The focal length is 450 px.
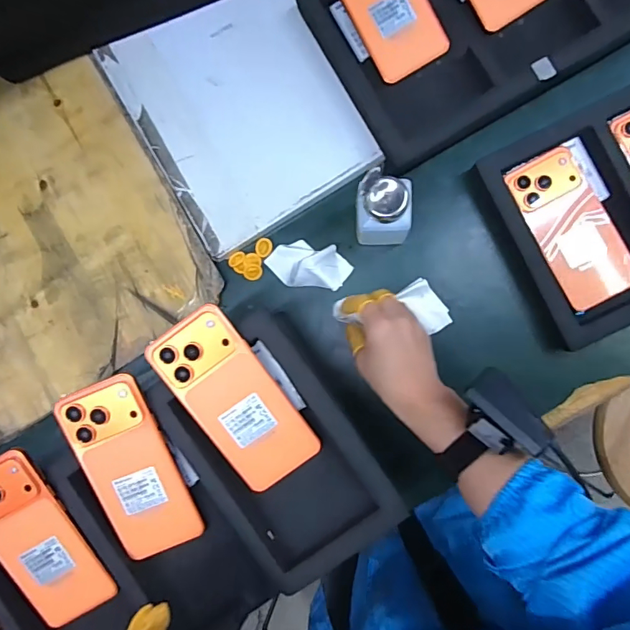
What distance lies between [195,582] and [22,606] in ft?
0.578

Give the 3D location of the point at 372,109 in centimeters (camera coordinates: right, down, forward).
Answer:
(6.4, -22.6, 49.9)

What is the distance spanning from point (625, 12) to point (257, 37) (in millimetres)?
388

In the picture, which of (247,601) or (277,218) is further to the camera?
(277,218)

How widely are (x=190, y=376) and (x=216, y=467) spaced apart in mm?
91

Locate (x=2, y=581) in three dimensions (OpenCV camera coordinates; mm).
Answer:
(-305, 260, 442)

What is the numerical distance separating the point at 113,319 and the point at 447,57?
0.484 meters

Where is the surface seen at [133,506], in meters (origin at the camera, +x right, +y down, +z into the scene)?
(-0.167, 0.176, 0.416)

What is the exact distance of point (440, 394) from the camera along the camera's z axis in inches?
15.99

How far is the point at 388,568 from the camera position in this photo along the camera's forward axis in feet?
1.857

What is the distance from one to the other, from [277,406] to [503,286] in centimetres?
30.9

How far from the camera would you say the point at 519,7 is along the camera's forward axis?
18.87 inches

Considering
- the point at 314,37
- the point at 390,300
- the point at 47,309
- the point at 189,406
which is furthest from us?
the point at 47,309

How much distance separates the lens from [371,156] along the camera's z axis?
50.5 centimetres

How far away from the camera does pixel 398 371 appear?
0.413m

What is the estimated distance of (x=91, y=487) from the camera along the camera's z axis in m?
0.414

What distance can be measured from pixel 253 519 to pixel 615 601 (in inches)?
11.04

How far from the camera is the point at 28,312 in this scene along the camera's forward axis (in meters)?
0.577

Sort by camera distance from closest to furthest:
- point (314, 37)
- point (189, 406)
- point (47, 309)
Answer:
point (189, 406), point (314, 37), point (47, 309)

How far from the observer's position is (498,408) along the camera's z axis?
1.189 ft

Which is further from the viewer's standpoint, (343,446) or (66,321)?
(66,321)

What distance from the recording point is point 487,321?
0.537 metres

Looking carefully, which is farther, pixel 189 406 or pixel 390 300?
pixel 390 300
